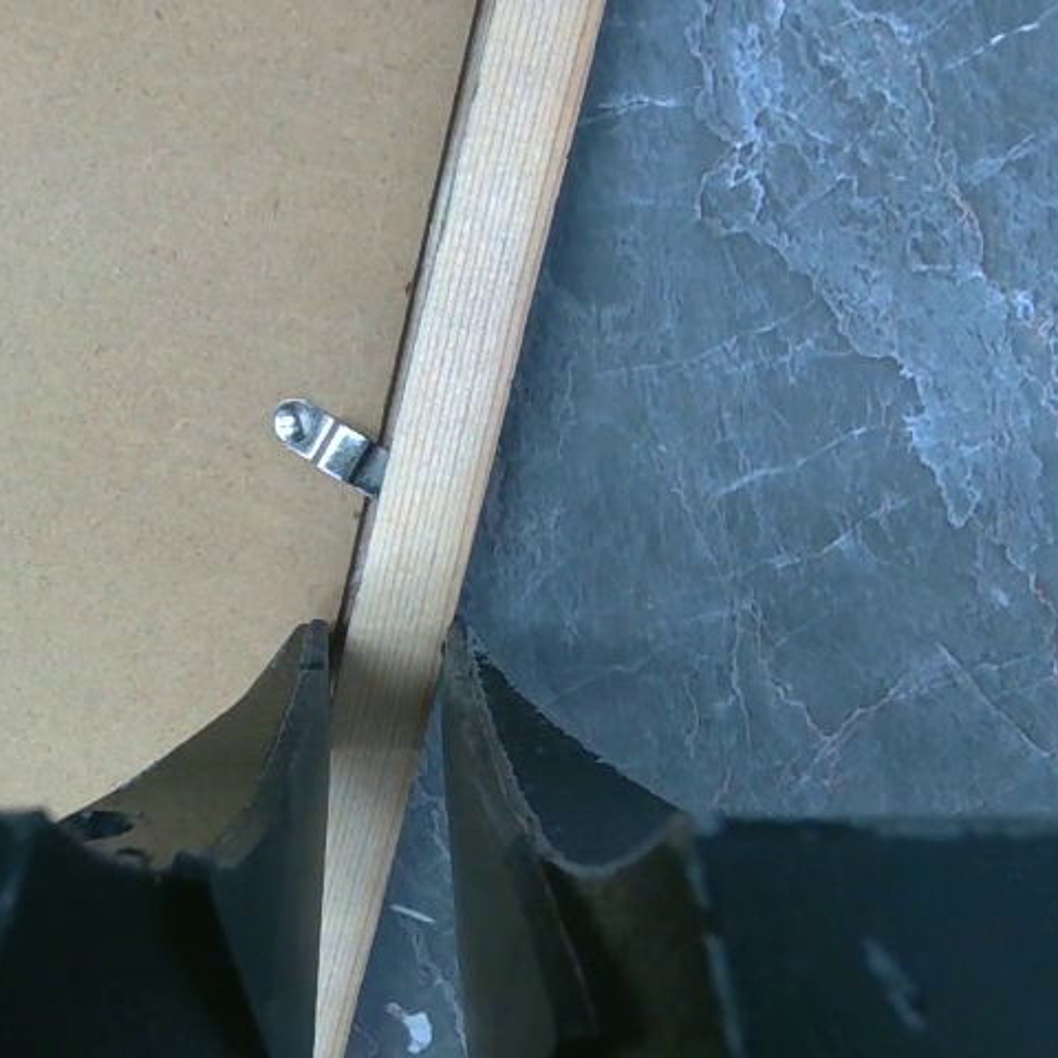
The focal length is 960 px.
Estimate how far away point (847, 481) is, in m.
0.155
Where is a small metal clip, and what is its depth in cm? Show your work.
Pixel: (307, 428)
Edge pixels: (274, 411), (383, 477)
Size in the image = sqrt((383 - 274)^2 + (477 - 411)^2) = 127 px
True size: about 2.0 cm
Distance = focal length * true size / size in the image = 960 * 2.0 / 127 = 15.1 cm
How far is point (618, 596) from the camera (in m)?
0.160
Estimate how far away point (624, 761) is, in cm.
16.4
